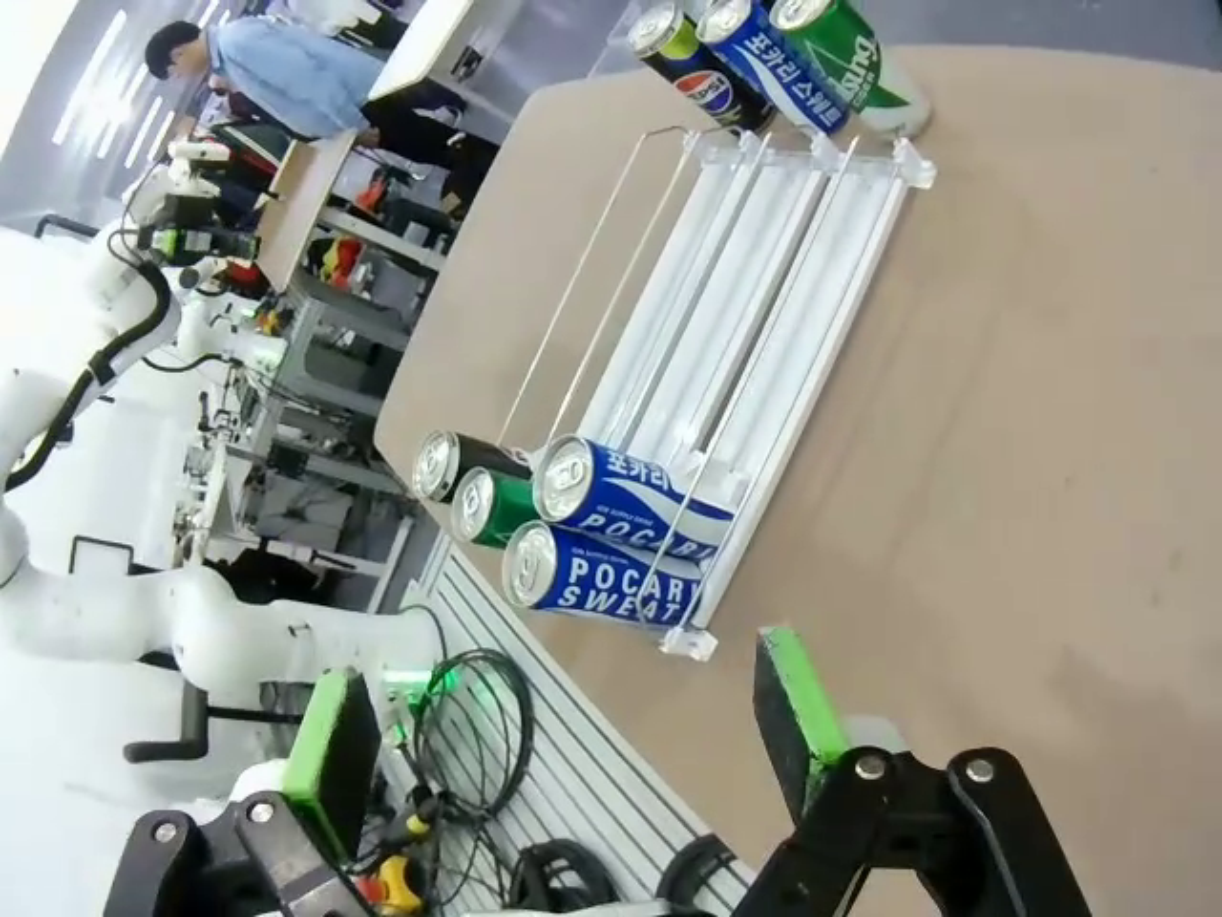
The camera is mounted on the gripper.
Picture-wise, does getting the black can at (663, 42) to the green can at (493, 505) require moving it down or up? Down
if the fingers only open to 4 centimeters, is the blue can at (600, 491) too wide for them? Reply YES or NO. YES
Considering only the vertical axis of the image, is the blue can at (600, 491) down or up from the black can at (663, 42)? Down
